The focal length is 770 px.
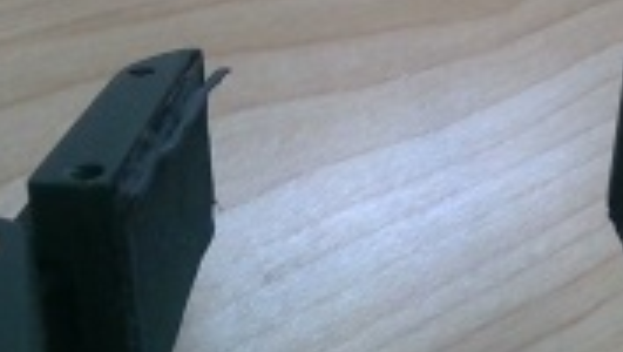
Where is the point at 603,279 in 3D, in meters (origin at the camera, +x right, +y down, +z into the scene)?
(0.056, 0.020, 0.145)

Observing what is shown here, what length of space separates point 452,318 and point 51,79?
83 mm

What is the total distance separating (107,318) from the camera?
0.08 metres

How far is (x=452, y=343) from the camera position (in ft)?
0.43

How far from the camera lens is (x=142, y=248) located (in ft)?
0.26

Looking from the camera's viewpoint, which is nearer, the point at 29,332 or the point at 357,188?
the point at 29,332

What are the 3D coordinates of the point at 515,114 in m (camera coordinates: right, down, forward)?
(0.043, -0.013, 0.159)

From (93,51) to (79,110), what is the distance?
0.043 feet

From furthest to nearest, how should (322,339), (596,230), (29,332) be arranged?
(596,230)
(322,339)
(29,332)

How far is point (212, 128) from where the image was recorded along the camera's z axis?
0.465ft

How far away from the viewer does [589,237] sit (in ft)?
0.49

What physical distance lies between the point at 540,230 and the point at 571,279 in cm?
1.1

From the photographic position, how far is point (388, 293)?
0.13m

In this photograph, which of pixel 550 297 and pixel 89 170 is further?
pixel 550 297

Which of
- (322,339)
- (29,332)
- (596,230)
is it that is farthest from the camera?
(596,230)

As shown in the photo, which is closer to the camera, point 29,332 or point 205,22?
point 29,332

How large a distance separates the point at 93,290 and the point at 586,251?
0.10 meters

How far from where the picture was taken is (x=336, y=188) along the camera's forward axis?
0.14 meters

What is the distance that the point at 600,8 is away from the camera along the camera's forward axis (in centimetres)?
18.1

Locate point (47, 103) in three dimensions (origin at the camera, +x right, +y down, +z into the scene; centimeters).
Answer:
(-4.6, -1.3, 13.7)

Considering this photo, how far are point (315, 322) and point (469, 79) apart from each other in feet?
0.21

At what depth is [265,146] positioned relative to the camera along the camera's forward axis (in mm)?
142

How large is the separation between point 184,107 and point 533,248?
8.0 centimetres
